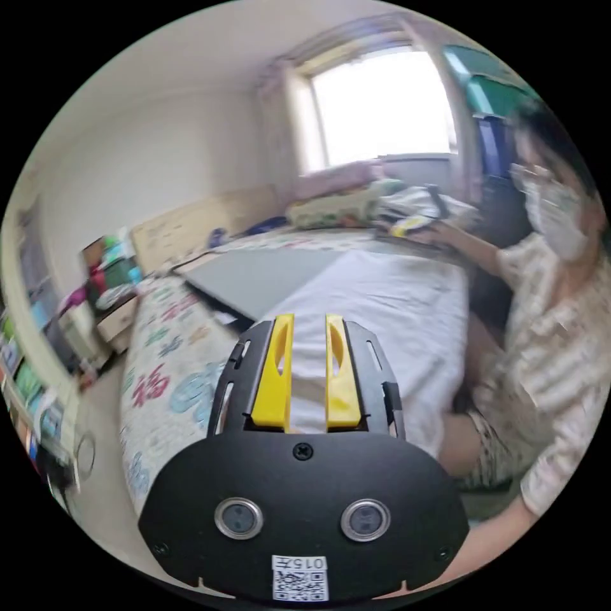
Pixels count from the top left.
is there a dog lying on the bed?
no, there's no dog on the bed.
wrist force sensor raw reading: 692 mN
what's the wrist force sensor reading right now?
692 mN
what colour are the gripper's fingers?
bright yellow
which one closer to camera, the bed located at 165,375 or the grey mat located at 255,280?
the bed
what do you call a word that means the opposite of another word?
an antonym
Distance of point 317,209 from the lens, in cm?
145.3 cm
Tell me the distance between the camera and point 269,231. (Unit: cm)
211.1 cm
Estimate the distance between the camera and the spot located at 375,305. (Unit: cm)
42.2 cm
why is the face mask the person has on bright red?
it isn't red, the mask is white.
